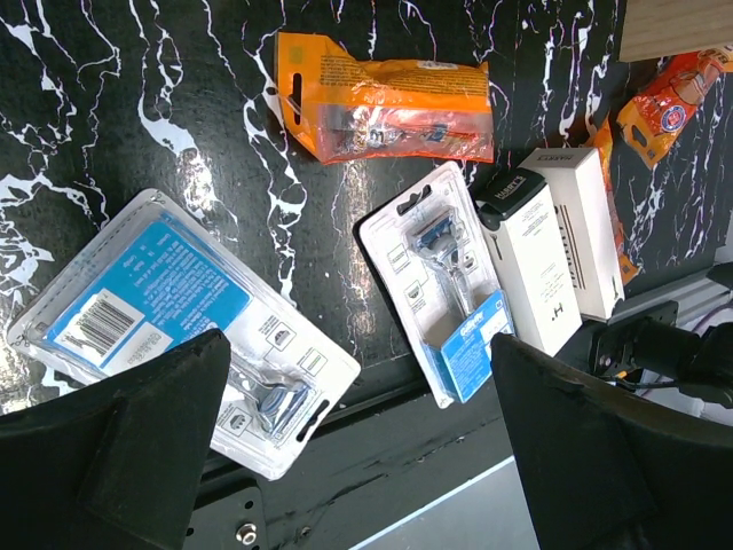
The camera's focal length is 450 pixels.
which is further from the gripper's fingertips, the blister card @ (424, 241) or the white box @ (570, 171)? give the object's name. the white box
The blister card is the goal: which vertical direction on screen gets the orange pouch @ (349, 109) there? down
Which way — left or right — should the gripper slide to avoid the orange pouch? right
